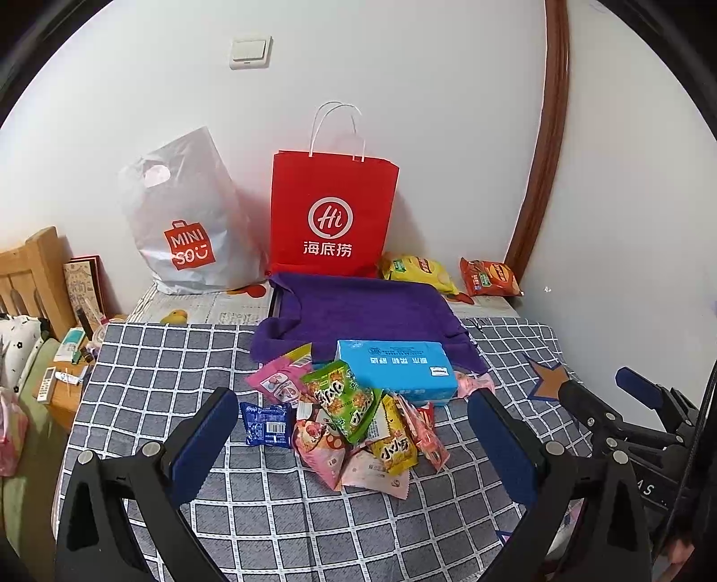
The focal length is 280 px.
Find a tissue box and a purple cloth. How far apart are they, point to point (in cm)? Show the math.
Tissue box: at (416, 370), depth ≈ 34.5 cm
Purple cloth: at (325, 310), depth ≈ 51.5 cm
Difference in the image plane ≈ 15.7 cm
Depth difference = 51.5 − 34.5 = 17.0 cm
Total distance = √(difference in the image plane² + depth difference²) = √(15.7² + 17.0²) = 23.1 cm
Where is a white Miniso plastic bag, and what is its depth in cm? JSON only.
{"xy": [187, 219], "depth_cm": 40.0}
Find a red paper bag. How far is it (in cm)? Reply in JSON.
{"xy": [332, 203], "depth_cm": 48.4}
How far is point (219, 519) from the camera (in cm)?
19.7
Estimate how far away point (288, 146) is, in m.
0.52
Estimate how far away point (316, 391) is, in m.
0.28
